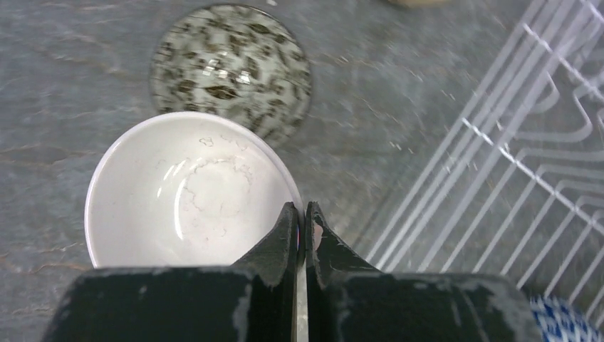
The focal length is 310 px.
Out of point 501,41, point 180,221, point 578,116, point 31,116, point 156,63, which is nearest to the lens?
point 180,221

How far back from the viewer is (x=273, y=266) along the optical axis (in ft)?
0.256

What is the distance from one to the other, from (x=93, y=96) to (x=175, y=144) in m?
0.160

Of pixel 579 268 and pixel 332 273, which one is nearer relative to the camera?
pixel 332 273

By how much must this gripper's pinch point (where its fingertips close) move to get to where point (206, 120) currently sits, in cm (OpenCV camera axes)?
(-4.7, -4.4, 0.1)

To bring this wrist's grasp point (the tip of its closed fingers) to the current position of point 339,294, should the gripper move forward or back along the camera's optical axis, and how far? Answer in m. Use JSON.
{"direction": "back", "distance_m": 0.113}

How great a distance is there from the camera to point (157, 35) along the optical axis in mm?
269

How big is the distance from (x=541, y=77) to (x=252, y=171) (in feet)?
1.110

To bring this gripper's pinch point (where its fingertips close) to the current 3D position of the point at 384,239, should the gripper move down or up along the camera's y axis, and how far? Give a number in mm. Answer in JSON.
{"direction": "down", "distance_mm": 51}

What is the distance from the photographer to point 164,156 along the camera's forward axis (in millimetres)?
168

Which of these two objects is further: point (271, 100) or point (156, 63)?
point (271, 100)

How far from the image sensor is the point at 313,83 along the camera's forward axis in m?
0.292

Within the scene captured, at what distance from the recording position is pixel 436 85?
311mm

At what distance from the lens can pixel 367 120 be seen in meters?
0.304

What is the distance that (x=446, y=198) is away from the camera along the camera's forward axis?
1.059 feet

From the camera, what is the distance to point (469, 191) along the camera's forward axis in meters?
0.326

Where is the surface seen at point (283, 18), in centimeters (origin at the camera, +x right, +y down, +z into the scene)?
(-2.1, -14.2, 28.4)

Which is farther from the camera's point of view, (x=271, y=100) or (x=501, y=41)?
(x=501, y=41)

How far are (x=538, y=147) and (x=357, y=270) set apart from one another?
0.360 meters

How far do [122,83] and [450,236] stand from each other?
35.3 cm

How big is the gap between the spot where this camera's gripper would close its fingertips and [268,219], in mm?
33

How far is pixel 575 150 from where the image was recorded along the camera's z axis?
34.2cm

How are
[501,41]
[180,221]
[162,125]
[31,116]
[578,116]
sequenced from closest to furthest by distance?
[162,125], [180,221], [31,116], [501,41], [578,116]

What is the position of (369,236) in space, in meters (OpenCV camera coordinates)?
(0.064, 0.066, 0.313)

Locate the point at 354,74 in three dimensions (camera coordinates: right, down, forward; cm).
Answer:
(4.6, -9.4, 29.8)

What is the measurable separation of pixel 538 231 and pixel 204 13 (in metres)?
0.401

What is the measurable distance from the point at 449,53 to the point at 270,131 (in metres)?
0.201
